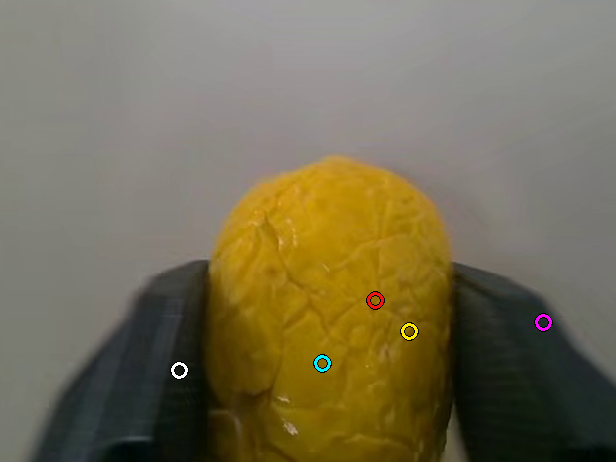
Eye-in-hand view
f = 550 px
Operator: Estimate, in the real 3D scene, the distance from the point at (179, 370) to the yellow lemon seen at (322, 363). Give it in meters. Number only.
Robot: 0.019
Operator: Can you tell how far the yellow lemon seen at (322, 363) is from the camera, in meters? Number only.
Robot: 0.072
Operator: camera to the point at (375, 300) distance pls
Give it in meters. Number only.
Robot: 0.077
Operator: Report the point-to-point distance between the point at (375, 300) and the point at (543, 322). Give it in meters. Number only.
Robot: 0.021
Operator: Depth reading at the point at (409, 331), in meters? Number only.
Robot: 0.077
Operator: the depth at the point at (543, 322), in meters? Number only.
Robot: 0.070
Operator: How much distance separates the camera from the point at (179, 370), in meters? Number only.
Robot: 0.065
